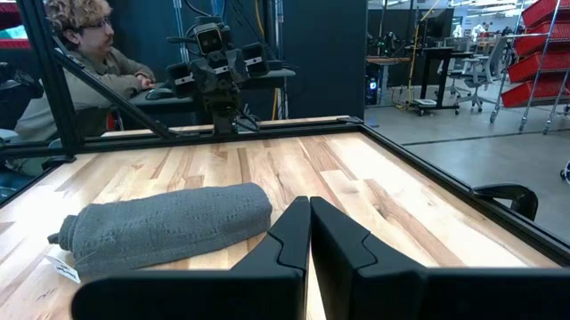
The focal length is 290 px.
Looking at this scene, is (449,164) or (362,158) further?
(449,164)

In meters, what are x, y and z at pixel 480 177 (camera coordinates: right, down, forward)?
(1.720, 0.139, 2.513)

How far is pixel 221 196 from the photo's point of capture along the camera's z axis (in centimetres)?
38.3

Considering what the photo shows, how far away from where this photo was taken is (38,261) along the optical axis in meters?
0.338

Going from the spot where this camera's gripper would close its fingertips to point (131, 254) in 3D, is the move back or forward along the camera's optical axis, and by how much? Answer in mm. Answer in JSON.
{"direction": "forward", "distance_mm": 213}

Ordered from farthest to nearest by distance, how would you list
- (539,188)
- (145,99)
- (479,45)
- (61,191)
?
(479,45)
(539,188)
(145,99)
(61,191)

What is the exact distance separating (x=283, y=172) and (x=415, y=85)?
16.725 feet

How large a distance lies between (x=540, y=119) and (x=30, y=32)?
5573 mm

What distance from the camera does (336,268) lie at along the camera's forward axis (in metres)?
0.071

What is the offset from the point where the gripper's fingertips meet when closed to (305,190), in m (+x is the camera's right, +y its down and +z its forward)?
(0.026, 0.031, 0.380)

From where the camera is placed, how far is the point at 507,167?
2695 mm

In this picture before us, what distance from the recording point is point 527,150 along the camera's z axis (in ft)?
10.045

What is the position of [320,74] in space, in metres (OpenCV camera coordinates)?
(0.320, -0.784, 2.589)

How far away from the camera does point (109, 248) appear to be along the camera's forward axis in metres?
0.316

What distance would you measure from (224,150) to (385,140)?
1.248 feet

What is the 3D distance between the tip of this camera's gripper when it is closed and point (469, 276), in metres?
0.074

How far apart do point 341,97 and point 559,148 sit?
2.534 metres

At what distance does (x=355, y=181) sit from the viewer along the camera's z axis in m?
0.517

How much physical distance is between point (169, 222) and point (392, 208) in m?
0.312

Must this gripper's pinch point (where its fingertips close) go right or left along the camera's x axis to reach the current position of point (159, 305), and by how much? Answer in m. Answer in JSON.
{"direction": "left", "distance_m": 0.026}

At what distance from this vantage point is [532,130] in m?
3.707

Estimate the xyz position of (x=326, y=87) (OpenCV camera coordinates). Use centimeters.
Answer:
(38.5, -68.1, 265.4)

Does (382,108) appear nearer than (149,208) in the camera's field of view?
No

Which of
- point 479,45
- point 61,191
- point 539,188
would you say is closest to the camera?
point 61,191

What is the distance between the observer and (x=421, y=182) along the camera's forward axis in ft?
1.664

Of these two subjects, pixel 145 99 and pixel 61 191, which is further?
pixel 145 99

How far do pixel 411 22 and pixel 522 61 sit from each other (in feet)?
5.489
